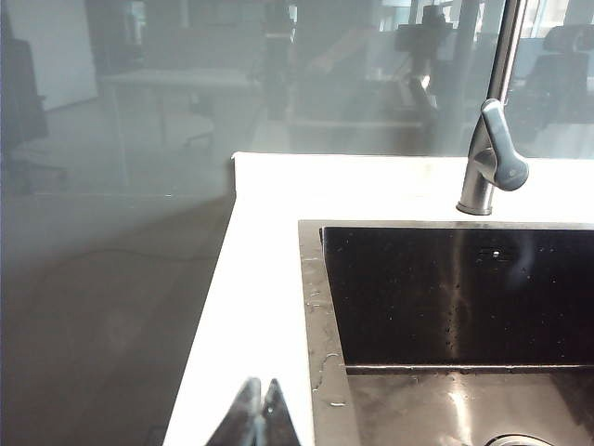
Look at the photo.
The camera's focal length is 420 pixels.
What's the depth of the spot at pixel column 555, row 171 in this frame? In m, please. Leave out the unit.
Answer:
0.636
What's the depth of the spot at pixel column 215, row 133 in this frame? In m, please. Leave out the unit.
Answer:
0.615
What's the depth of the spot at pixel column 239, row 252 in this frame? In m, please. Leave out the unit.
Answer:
0.441
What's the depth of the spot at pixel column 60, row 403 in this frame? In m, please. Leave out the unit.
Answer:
0.797
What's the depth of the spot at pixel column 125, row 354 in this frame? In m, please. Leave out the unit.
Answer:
0.759
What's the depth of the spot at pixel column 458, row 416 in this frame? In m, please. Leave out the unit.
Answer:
0.515
